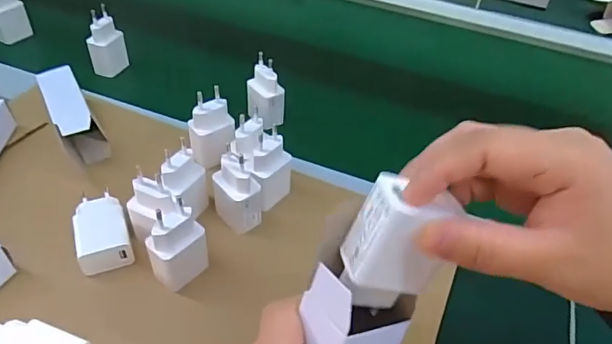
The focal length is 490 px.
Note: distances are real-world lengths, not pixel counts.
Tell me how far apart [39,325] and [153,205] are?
0.11 meters

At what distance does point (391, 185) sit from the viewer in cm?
21.1

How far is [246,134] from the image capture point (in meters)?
0.42

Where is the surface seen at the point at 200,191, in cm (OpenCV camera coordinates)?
(-9.1, 1.7, 42.3)

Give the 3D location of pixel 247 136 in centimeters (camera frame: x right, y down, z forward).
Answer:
(-5.1, -3.1, 42.4)

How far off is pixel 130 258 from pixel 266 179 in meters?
0.13

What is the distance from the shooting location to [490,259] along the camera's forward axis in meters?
0.19

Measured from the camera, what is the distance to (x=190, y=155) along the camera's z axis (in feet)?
1.32

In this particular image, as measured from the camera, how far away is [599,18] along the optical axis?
31.11 inches

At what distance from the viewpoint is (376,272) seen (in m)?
0.21

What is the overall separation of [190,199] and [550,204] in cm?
29.2

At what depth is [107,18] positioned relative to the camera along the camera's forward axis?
0.58 m

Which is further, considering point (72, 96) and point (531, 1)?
point (531, 1)

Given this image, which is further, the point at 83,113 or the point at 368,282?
the point at 83,113

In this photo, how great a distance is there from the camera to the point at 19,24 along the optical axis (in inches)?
25.60

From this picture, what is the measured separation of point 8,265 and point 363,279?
294mm

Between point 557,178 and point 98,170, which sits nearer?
point 557,178

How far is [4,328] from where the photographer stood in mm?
331

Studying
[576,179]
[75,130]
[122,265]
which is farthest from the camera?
[75,130]

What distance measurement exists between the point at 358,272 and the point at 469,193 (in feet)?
0.23

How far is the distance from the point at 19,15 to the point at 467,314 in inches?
25.68

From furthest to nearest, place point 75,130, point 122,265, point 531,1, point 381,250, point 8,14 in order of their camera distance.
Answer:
point 531,1 > point 8,14 > point 75,130 > point 122,265 > point 381,250

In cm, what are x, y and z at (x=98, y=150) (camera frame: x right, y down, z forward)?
(-20.5, -2.1, 48.4)
